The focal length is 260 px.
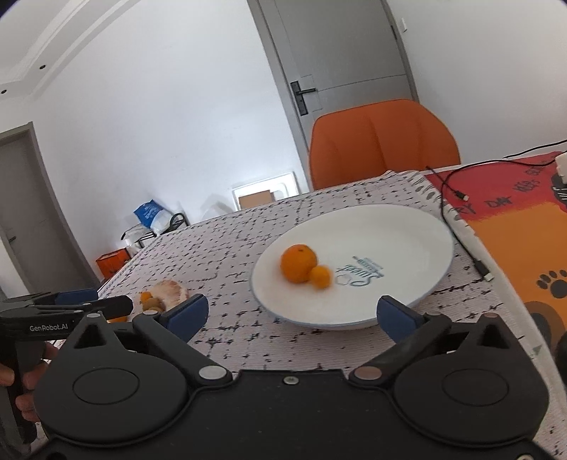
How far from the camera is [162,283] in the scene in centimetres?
34.4

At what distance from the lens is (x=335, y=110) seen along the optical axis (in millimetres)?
1549

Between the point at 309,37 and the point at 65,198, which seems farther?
the point at 65,198

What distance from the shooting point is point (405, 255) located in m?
0.26

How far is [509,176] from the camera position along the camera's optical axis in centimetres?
37.1

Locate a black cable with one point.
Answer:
[443, 206]

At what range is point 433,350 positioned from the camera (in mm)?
68

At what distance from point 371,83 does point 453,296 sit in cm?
164.1

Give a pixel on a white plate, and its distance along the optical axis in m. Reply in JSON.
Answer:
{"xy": [407, 234], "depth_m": 0.278}

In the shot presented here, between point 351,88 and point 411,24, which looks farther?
point 351,88

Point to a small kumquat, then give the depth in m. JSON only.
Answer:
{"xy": [321, 276], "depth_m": 0.262}

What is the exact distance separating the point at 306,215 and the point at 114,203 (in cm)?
228.4

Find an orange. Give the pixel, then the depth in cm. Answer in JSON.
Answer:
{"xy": [298, 263], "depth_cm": 27.4}

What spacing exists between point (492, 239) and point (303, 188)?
5.259 ft

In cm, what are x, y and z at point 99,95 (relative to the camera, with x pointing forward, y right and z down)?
(157.3, -163.0, -117.7)

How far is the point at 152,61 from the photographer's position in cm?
146.2

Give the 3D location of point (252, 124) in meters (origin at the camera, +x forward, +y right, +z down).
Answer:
(1.651, -0.258, -0.732)

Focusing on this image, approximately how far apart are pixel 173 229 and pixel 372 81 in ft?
5.70

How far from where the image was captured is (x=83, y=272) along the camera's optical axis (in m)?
2.12

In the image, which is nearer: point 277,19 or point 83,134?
point 277,19

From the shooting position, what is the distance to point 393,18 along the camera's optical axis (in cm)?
119.0
